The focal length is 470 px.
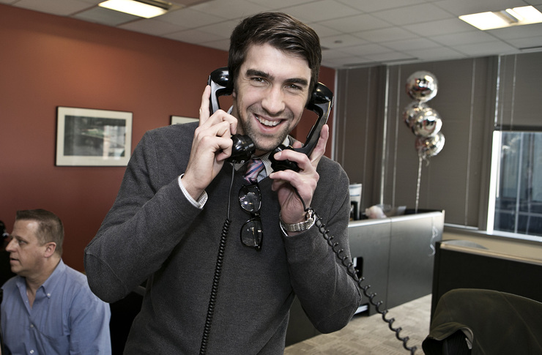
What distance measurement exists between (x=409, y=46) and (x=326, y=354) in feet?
13.6

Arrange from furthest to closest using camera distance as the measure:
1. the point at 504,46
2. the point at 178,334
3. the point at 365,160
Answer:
1. the point at 365,160
2. the point at 504,46
3. the point at 178,334

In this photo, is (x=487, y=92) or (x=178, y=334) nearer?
(x=178, y=334)

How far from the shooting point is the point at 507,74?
20.7 ft

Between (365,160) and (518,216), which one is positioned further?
(365,160)

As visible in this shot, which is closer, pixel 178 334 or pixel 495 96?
pixel 178 334

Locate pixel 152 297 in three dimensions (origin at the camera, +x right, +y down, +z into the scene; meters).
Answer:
(-0.27, 0.27, 1.08)

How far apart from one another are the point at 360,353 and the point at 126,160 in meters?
3.58

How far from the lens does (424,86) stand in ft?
18.7

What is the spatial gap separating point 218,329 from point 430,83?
5311 millimetres

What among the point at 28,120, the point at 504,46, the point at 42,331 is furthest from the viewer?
the point at 504,46

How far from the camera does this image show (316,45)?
111 centimetres

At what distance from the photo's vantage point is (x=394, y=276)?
4.96 meters

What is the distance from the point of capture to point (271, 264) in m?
1.08

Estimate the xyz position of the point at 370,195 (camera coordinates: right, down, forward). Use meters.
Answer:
(1.64, 0.29, 7.74)

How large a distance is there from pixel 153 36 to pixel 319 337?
4.15 meters

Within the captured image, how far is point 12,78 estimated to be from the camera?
4.84 metres

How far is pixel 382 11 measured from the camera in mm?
4570

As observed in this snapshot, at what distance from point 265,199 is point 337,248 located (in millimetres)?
206

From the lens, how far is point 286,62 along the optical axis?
3.44 ft

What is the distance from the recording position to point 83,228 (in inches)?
215

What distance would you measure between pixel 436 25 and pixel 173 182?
15.7 ft

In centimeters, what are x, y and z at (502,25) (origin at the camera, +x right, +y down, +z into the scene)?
(242, -159, 492)
